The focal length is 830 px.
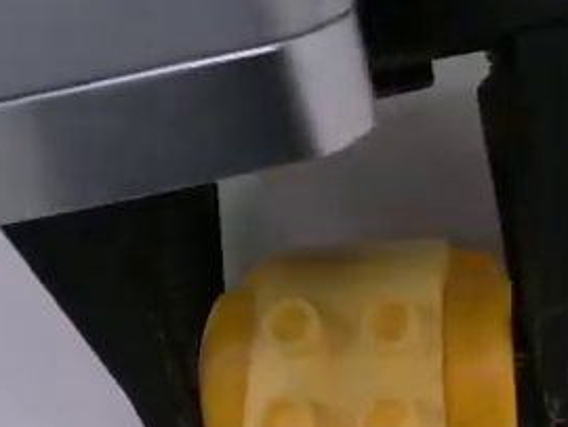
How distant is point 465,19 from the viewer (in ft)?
0.355

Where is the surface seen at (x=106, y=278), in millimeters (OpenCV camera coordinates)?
(-26, 10, 130)

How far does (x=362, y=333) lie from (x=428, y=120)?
8.0cm

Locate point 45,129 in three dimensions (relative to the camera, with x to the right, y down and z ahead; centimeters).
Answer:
(-2.3, -0.8, 8.7)

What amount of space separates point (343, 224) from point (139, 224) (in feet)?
0.233

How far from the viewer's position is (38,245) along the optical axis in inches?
5.02

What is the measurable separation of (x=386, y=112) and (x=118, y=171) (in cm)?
12.3

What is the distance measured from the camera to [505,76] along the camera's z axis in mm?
116

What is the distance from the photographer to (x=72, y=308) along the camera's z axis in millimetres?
133

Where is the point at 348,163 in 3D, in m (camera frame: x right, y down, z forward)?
(0.016, -0.012, 0.198)

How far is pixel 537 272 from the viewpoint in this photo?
0.124 metres

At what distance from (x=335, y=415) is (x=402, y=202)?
0.236 feet

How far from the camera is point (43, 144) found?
0.289ft

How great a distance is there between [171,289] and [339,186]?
0.071 metres

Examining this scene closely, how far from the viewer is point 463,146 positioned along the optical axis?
191mm

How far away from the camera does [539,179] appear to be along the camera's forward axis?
0.117 meters

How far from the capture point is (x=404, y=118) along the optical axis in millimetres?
200
